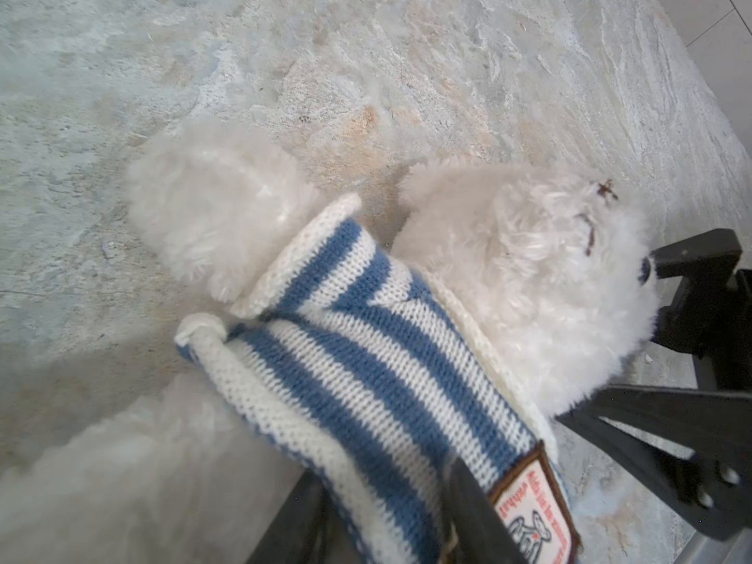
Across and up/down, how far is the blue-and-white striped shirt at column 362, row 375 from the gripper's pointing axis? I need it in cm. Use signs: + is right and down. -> -0.5, -2.3
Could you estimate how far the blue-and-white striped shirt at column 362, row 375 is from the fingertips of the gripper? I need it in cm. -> 2.6
